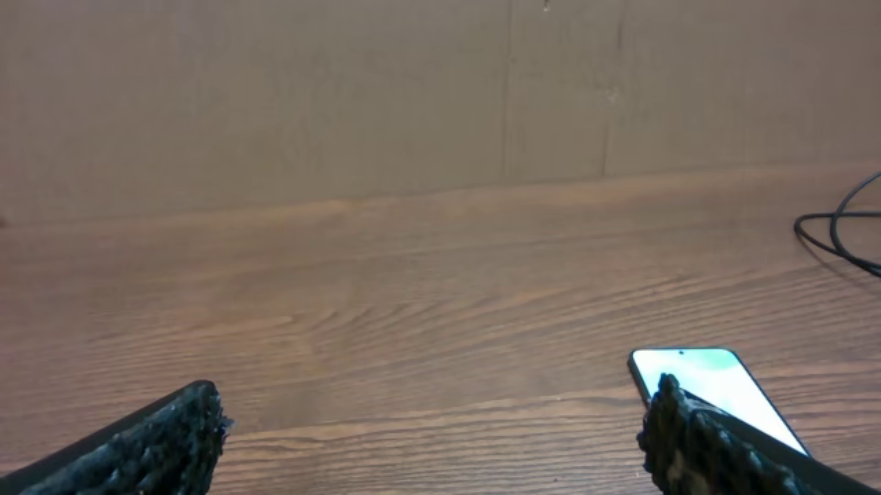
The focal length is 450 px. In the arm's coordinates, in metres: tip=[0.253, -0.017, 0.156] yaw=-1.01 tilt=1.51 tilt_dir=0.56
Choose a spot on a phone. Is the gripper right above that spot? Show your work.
Phone: at (710, 373)
Where the gripper would land: below the image
Gap right in the image ≈ 0.183 m
Gap up in the image ≈ 0.158 m
Image right, in the arm's axes = (cos(yaw), sin(yaw)) = (cos(-1.01), sin(-1.01)) = (0.532, -0.847)
Image up, in the arm's axes = (-sin(yaw), cos(yaw)) = (0.847, 0.532)
Move = gap right × image right + gap up × image up = 0.183 × (0.532, -0.847) + 0.158 × (0.847, 0.532) = (0.231, -0.071) m
New position = tip + move = (0.253, -0.017) + (0.231, -0.071) = (0.484, -0.088) m
Length of the move = √(0.231² + (-0.071)²) = 0.242 m
Lined up (within 0.02 m)? 0.242 ≥ 0.02, so no
